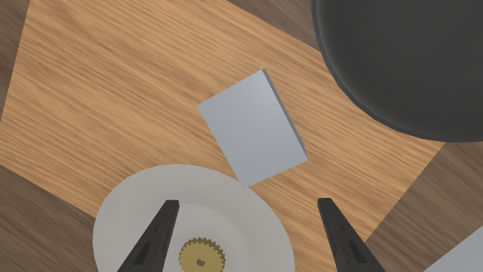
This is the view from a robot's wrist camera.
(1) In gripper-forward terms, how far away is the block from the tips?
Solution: 86 millimetres
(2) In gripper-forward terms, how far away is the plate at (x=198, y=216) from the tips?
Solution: 98 millimetres
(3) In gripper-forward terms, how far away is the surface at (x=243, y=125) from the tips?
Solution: 88 millimetres
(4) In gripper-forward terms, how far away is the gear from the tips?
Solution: 80 millimetres
